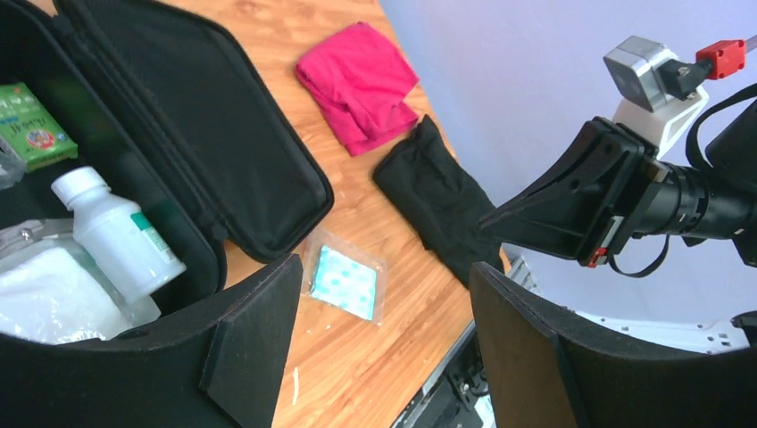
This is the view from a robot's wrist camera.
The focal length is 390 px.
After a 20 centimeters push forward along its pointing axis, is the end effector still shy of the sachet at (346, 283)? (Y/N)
N.
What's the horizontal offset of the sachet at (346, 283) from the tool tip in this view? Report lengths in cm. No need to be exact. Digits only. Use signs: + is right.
-5
